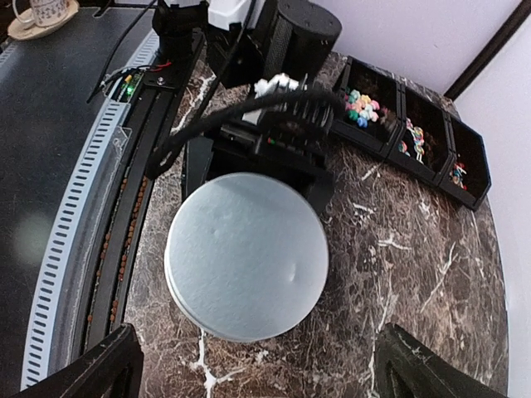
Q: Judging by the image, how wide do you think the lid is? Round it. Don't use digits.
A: nine centimetres
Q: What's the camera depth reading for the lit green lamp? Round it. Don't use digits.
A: forty-four centimetres
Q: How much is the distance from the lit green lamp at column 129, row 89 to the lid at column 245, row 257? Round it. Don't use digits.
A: forty-three centimetres
